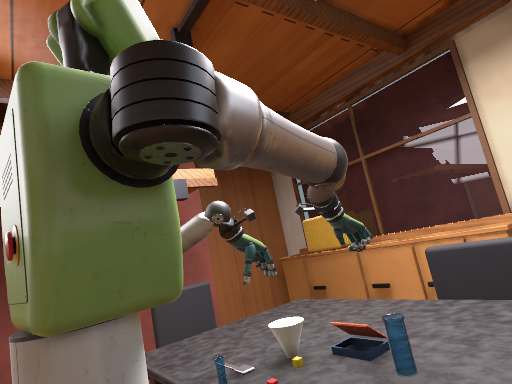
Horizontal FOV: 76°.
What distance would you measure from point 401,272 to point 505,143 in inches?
52.54

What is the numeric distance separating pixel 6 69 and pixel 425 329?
3.02 meters

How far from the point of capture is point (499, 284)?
1.30 m

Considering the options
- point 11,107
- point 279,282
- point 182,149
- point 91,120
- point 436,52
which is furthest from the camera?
point 279,282

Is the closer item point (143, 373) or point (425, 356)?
point (143, 373)

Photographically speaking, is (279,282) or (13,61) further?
(279,282)

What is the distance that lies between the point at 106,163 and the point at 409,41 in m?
3.28

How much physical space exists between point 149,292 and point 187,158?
0.18m

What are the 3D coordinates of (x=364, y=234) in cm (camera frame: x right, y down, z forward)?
(32.9, 12.9, 99.8)

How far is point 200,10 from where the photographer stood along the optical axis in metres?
2.14

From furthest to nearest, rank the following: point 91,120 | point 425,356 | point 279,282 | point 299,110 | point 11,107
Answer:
1. point 279,282
2. point 299,110
3. point 425,356
4. point 11,107
5. point 91,120

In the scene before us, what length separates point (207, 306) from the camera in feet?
7.26

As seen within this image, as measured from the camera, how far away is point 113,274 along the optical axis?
369mm

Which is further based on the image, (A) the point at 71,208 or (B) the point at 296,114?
(B) the point at 296,114

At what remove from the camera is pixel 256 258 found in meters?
1.02

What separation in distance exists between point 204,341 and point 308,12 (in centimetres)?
209.7

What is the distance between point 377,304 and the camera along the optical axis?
143.8 cm

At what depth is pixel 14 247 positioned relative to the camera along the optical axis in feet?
1.21

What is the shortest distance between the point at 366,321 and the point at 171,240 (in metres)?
1.04

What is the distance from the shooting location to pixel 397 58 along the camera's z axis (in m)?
3.05

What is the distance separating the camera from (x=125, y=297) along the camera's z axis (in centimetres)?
38.4

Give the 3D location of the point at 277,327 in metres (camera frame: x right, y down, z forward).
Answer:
(0.064, 0.402, 0.977)

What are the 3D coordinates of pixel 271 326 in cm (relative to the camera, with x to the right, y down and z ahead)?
(4.9, 42.4, 103.8)
